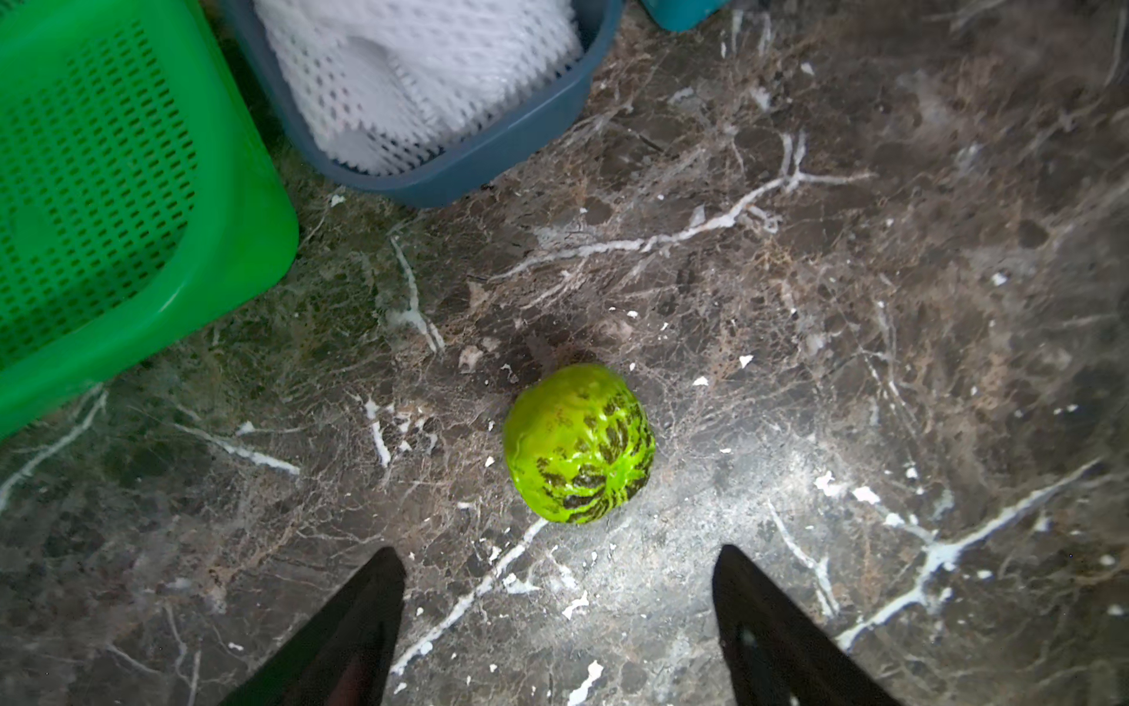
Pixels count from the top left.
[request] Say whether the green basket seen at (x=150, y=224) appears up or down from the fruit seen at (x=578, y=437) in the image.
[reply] Up.
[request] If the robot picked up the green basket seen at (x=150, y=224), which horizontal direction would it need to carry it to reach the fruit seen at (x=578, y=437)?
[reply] Right.
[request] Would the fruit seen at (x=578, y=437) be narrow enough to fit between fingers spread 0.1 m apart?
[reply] Yes.
